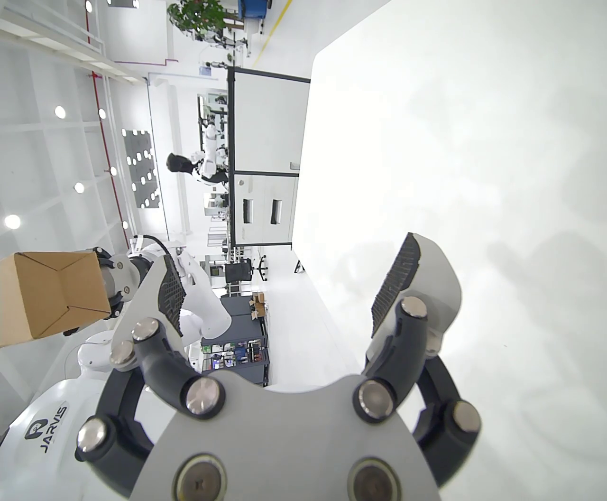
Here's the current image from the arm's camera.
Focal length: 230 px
1. Tell me how far into the scene the surface at column 513, row 104 sits, measured from the camera.
(1) 17.3 cm
(2) 10.8 cm
(1) 17.3 cm
2. So how far away from us is the surface at column 136, row 29 in this picture?
(1) 476.2 cm
(2) 1902.4 cm
(3) 951.8 cm
(4) 3802.3 cm
(1) 476.2 cm
3. I need to know if the surface at column 133, row 141 is closer than 900 cm to the camera.
(1) Yes
(2) No
(1) Yes
4. Quick one: the surface at column 79, row 417 nearer the lens than the surface at column 527, row 193?
(1) Yes
(2) No
(2) No
5. Which one is less deep in the scene, the surface at column 313, row 177 or the surface at column 143, row 182?
(1) the surface at column 313, row 177
(2) the surface at column 143, row 182
(1) the surface at column 313, row 177
6. How far is the surface at column 79, row 417 to the surface at column 133, row 141?
(1) 1115.4 cm
(2) 1766.1 cm
(3) 444.9 cm
(4) 704.4 cm
(4) 704.4 cm
